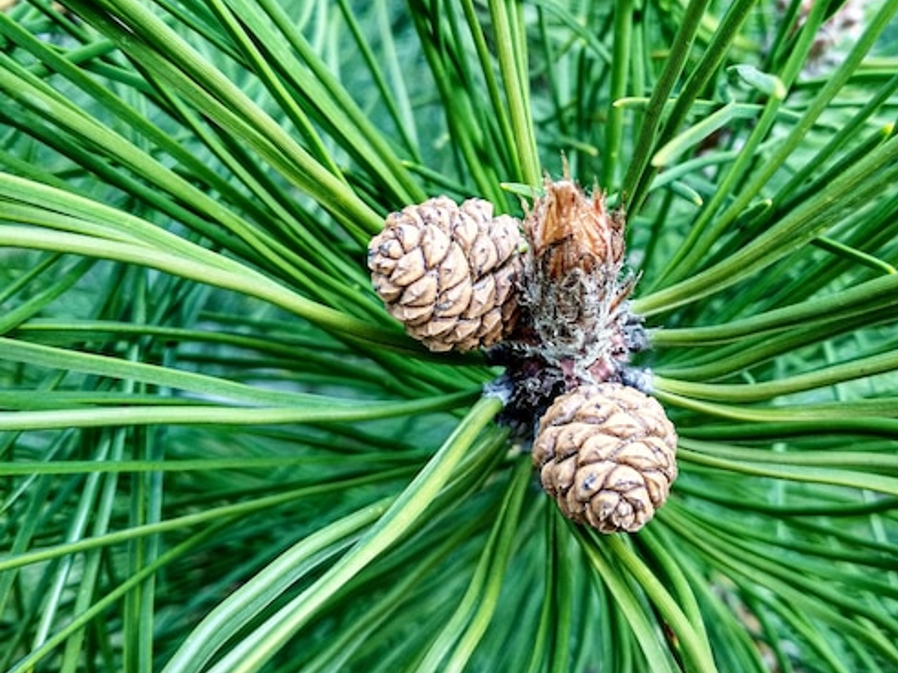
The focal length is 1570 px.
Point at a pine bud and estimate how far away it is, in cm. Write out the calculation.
Pixel: (575, 284)
Edges: (567, 180), (584, 381)
Apparent size = sqrt((584 - 567)^2 + (381 - 180)^2) = 202 px
Real size: about 2.6 cm
Distance from the camera = focal length * real size / apparent size = 1570 * 2.6 / 202 = 20.2 cm
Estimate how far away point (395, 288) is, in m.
0.197
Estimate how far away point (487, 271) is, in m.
0.204
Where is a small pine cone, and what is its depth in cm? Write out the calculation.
Pixel: (449, 273)
Edges: (397, 213), (503, 335)
Apparent size = sqrt((503 - 397)^2 + (335 - 213)^2) = 162 px
Real size: about 2.1 cm
Distance from the camera = focal length * real size / apparent size = 1570 * 2.1 / 162 = 20.4 cm
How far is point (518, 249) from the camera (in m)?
0.208
